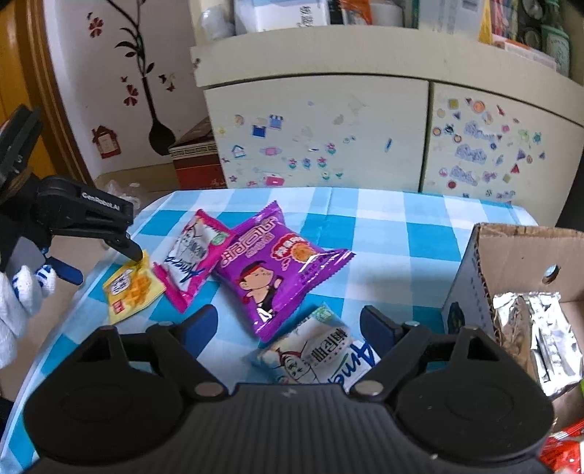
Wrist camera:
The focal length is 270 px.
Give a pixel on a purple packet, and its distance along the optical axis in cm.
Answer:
(274,270), 20.0 centimetres
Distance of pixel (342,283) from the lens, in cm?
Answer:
22.1 centimetres
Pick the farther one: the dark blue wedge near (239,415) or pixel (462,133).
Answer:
I don't see any dark blue wedge in this image.
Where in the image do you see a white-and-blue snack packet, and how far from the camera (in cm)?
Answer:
(318,352), 16.0 centimetres
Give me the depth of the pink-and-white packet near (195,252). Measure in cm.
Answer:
23.5 centimetres
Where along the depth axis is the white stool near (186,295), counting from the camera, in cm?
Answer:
I don't see any white stool in this image.
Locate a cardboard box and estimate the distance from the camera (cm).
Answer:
(511,237), 12.9 centimetres
